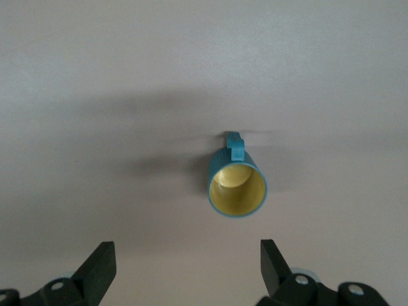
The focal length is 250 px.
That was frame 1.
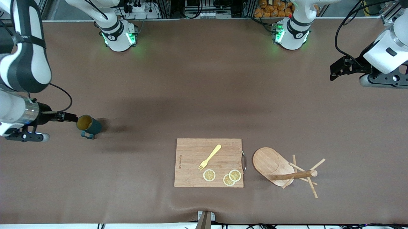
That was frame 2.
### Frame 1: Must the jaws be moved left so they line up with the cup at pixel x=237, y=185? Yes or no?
No

